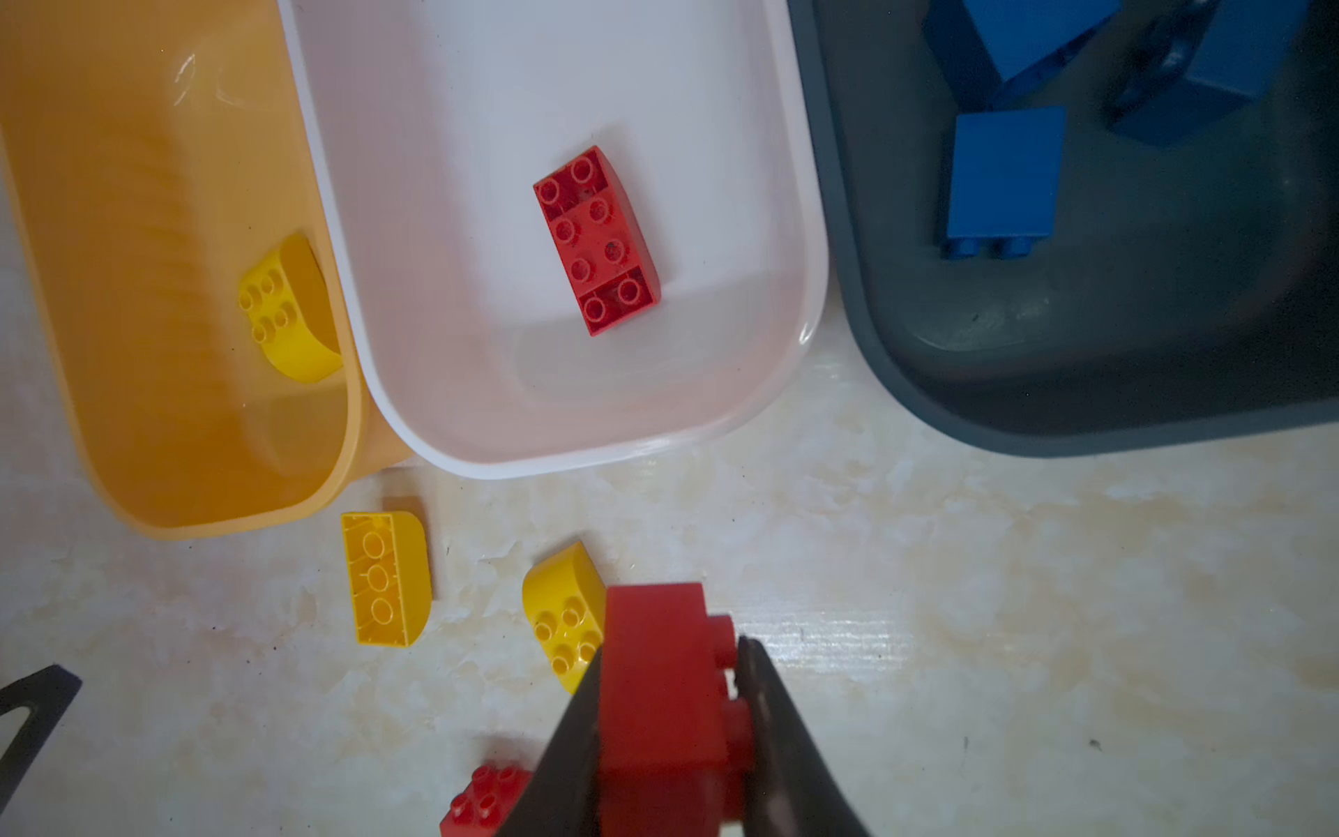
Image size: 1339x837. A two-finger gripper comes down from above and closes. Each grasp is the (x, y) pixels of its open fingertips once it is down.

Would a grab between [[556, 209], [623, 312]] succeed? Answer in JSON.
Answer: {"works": false, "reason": "too_narrow"}

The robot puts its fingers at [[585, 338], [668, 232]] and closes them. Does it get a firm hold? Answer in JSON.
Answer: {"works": true}

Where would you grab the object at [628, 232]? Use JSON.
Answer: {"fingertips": [[554, 278], [663, 218]]}

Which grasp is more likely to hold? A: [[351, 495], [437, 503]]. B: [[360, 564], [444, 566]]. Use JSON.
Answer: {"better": "B", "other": "blocked"}

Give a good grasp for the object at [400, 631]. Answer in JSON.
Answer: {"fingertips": [[346, 586], [464, 571]]}

